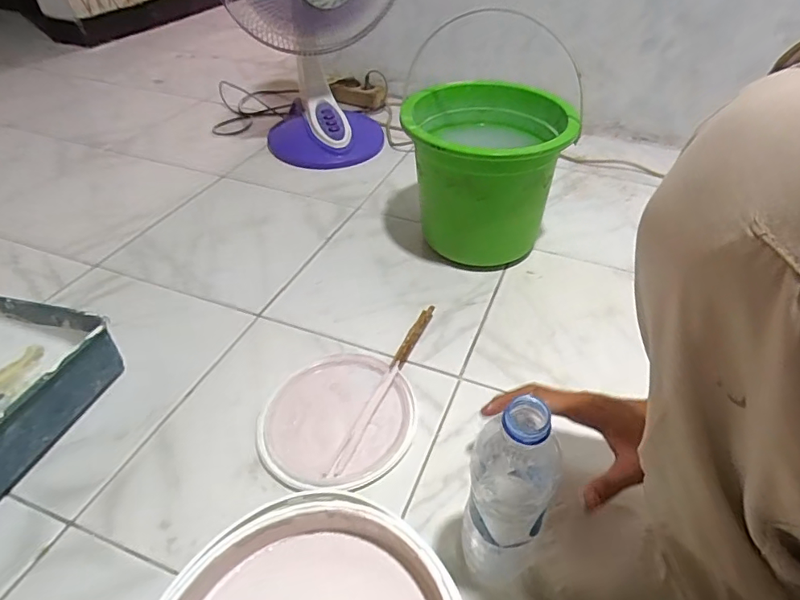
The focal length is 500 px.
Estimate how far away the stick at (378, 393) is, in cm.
60.9
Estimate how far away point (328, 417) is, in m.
0.572
